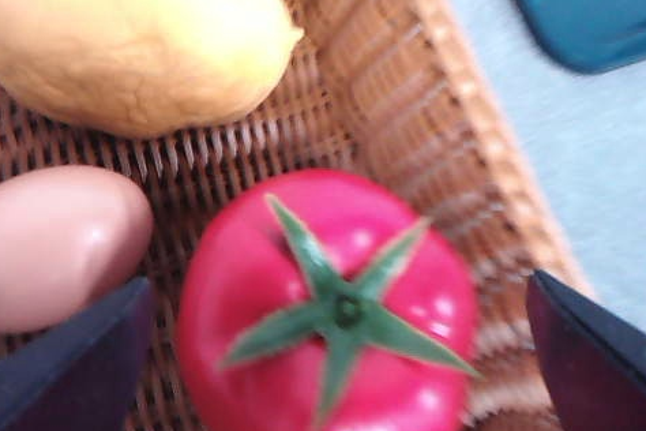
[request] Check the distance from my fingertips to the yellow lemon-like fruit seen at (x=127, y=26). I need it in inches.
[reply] Looks like 4.1 in.
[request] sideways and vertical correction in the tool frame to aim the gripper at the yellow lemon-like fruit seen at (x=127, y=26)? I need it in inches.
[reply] Move 2.5 in to the left and 1.6 in up.
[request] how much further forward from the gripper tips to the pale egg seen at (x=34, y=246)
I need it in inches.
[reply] I'd say 1.7 in.
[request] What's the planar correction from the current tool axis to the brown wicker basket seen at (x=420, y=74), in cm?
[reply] The in-plane displacement from the gripper axis to the brown wicker basket seen at (x=420, y=74) amounts to 2.4 cm to the right and 2.1 cm up.
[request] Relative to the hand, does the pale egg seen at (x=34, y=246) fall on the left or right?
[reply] Hmm, left.
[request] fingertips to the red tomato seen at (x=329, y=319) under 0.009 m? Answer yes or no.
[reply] no
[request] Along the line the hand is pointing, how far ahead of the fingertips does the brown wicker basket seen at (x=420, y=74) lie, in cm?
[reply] Something like 9.2 cm.
